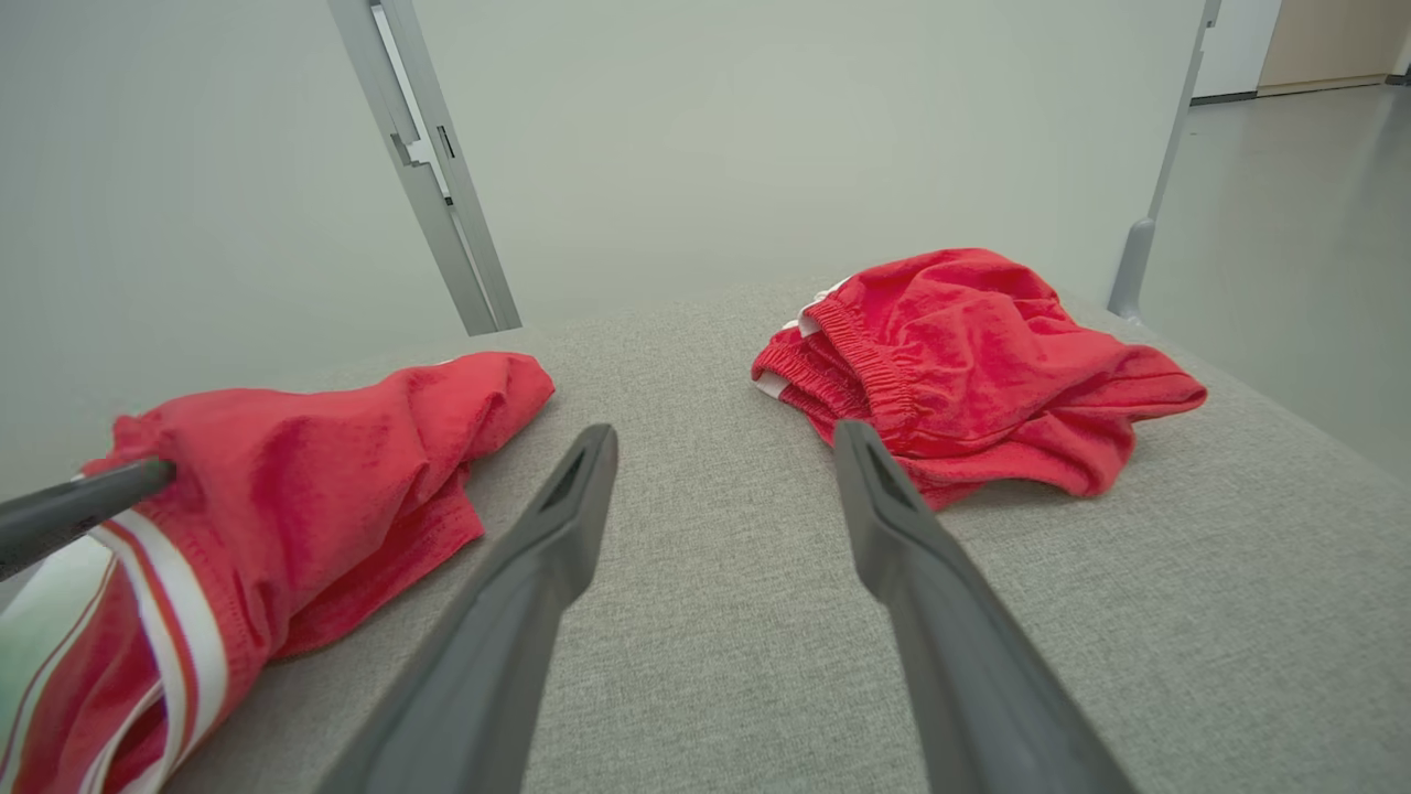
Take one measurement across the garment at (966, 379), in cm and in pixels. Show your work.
Physical size ≈ 15.2 cm
Edge pixels: (826, 292), (1117, 474)
Apparent size = √((1117 - 826)² + (474 - 292)²) = 343 px
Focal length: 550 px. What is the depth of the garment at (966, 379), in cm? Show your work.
Depth = focal length · physical size / apparent size = 550 · 15.2 / 343 = 24.4 cm
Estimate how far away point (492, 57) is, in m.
0.586
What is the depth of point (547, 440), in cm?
29.6
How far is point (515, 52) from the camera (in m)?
0.587
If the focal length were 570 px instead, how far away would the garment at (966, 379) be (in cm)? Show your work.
Depth = focal length · physical size / apparent size = 570 · 15.2 / 343 = 25.3 cm
